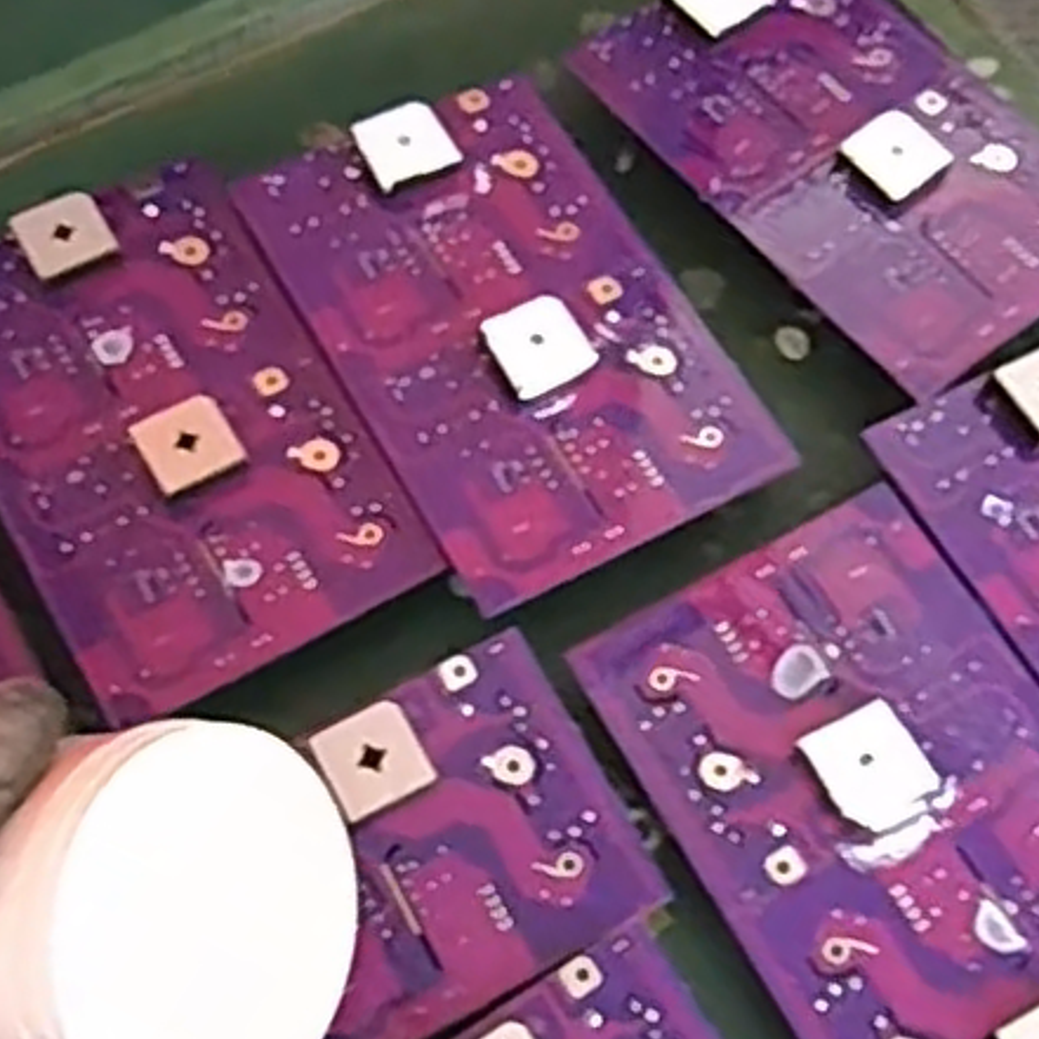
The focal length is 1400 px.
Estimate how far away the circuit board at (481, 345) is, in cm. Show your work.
Edges: (347, 143), (597, 570)
Real size ≈ 17.9 cm
Size in pixels = sqrt((597 - 347)^2 + (570 - 143)^2) = 495 px
Depth = focal length * real size / size in pixels = 1400 * 17.9 / 495 = 50.6 cm
